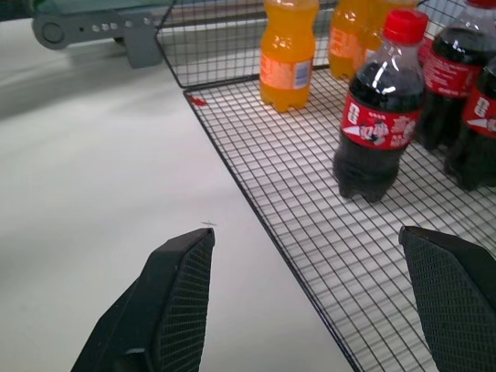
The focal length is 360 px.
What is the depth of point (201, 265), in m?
0.09
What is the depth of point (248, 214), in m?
0.32
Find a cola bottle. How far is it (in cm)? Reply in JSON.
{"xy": [383, 105], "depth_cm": 26.8}
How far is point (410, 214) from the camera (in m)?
0.34
